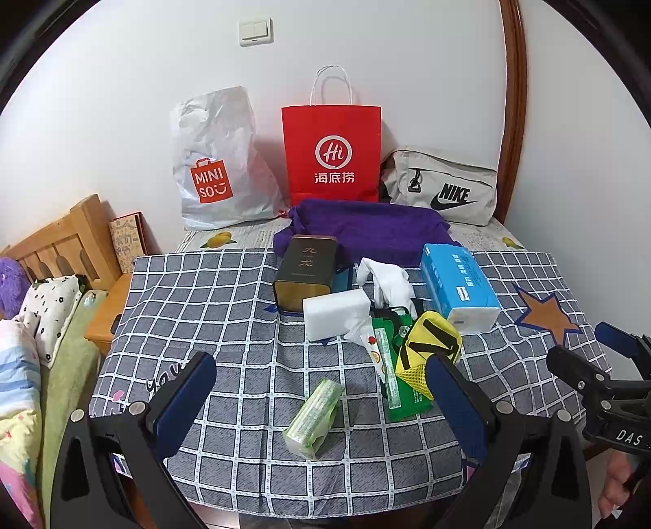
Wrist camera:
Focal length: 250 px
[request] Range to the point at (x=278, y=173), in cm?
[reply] 65.6 cm
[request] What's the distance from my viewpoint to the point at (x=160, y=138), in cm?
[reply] 55.3 cm
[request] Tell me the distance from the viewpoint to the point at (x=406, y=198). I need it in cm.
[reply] 58.1 cm
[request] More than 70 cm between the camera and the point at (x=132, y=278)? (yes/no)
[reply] No
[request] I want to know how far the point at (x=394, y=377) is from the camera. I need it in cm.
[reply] 26.5 cm
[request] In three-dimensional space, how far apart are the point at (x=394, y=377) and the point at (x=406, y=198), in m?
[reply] 0.470 m
